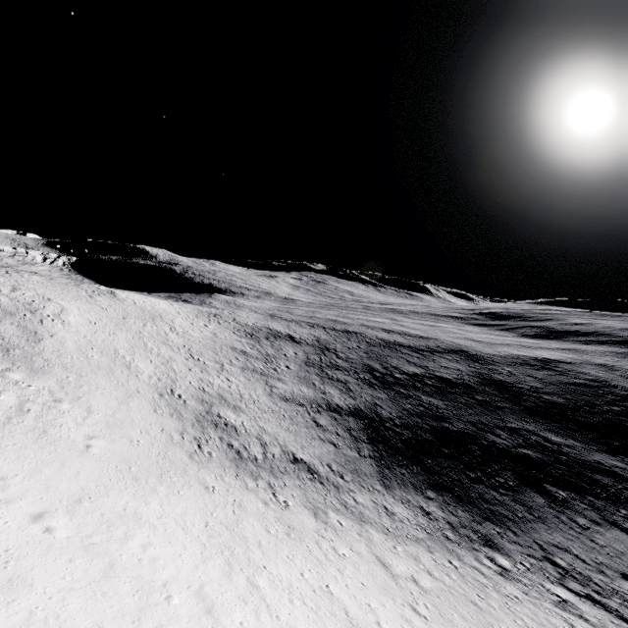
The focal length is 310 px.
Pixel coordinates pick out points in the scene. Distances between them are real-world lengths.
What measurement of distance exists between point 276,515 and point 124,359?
80.1ft

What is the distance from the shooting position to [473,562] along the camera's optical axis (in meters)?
23.5

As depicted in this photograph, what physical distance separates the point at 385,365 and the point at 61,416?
51886mm

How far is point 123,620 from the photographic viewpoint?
36.1 ft

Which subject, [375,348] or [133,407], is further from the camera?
[375,348]

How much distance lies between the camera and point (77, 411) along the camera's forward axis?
2469 cm

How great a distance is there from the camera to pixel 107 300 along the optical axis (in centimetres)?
4916

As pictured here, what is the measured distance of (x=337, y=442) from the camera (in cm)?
3688

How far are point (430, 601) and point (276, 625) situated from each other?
34.9 ft

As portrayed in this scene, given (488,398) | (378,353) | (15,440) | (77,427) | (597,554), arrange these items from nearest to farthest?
(15,440), (77,427), (597,554), (488,398), (378,353)

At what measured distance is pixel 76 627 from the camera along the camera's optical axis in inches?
397

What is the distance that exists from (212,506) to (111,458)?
771 centimetres

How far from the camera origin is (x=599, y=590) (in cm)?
2170

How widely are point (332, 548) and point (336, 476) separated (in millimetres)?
9987

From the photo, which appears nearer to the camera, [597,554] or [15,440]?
[15,440]

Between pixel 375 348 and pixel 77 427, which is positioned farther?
pixel 375 348

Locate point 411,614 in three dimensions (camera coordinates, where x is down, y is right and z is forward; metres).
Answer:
(16.33, 5.30, 17.05)

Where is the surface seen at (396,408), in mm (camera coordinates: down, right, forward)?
(14126, 12370, 46844)

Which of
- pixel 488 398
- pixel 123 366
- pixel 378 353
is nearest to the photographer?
pixel 123 366

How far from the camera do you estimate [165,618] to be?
38.5ft

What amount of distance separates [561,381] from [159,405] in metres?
68.2

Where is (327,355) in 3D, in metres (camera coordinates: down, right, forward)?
(8.47, 2.69, 63.78)

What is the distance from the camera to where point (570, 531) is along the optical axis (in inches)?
1061
